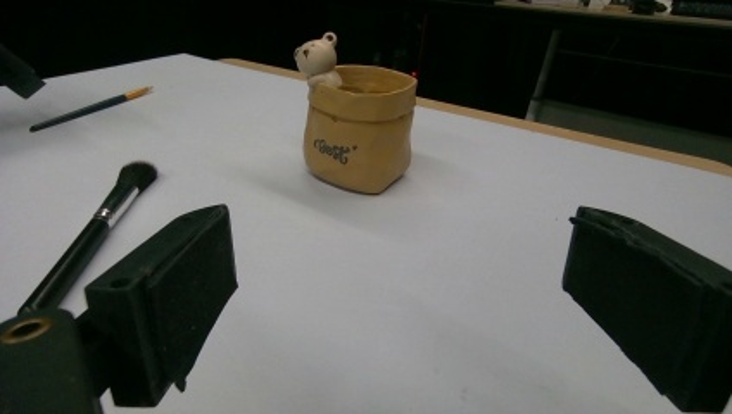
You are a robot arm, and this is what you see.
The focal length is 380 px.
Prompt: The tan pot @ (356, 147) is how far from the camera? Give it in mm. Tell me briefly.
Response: Looking through the camera, the tan pot @ (356, 147) is about 263 mm away.

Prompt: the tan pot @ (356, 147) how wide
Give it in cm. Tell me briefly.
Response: For the tan pot @ (356, 147), the width is 7.5 cm.

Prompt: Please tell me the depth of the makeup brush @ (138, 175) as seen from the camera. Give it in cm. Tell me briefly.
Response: The z-distance from the camera to the makeup brush @ (138, 175) is 27.6 cm.

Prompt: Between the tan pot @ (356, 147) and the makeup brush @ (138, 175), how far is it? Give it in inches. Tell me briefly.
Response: The makeup brush @ (138, 175) and the tan pot @ (356, 147) sit about 6.4 in from each other.

